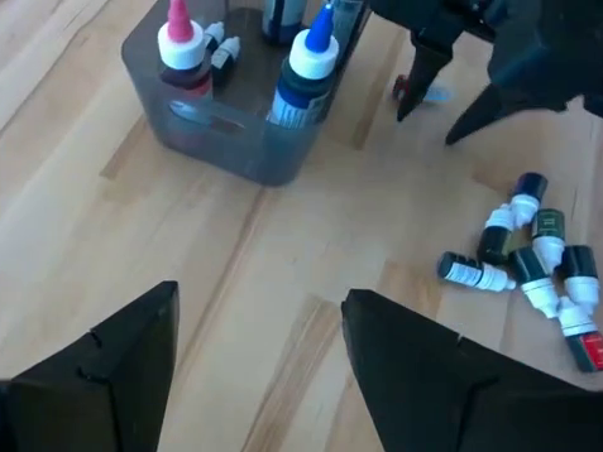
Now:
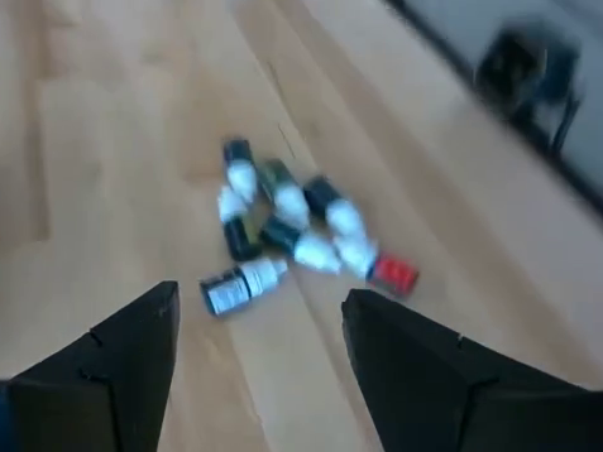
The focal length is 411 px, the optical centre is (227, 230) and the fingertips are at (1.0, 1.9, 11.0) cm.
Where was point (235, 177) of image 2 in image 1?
[518, 203]
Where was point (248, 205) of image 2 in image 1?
[515, 228]
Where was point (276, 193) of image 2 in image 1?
[542, 235]
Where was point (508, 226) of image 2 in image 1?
out of view
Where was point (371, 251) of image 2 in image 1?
[588, 326]
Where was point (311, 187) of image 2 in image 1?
[573, 250]
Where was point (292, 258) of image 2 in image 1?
[521, 285]
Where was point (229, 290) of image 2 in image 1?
[467, 271]
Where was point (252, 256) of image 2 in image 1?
[495, 263]
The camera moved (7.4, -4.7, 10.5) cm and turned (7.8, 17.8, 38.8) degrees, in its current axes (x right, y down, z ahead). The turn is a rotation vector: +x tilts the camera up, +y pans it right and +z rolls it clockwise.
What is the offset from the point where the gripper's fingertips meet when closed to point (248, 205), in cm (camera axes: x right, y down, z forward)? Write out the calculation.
Same point in image 1: (515, 228)
Lens distortion: small
With the camera's turn undone = (515, 228) rotated by (-7.8, -17.8, -38.8) degrees = (323, 161)
Shift in x = 323 − 248 = 75 px
Pixels from centre = 323 − 227 = 96 px
Depth = (focal length × move right − pixels from centre × move ahead) / shift = (411 × 7.4 − 96 × 10.5) / 75 = (3041.4 − 1008) / 75 = 2033.4 / 75 = 27.1 cm
Right of the camera = (x − centre x) × depth / focal length = (248 − 227) × 27.1 / 411 = 1.4 cm
Down from the camera = (y − centre y) × depth / focal length = (205 − 230) × 27.1 / 411 = -1.6 cm
From the fingertips = (right, down, depth) − fingertips = (1.4, -1.6, 27.1) − (1.0, 1.9, 11.0) = (0.4, -3.5, 16.1) cm
If I closed now, would that point be between the fingertips? no
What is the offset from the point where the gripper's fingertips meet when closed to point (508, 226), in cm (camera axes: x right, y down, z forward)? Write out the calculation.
Same point in image 1: out of view, so can't triangulate
Depth ≈ 26.1 cm
Right of the camera ≈ 18.1 cm
Down from the camera ≈ -0.3 cm
From the fingertips = (right, down, depth) − fingertips = (18.1, -0.3, 26.1) − (1.0, 1.9, 11.0) = (17.1, -2.2, 15.1) cm
If I closed now, would that point be between the fingertips? no
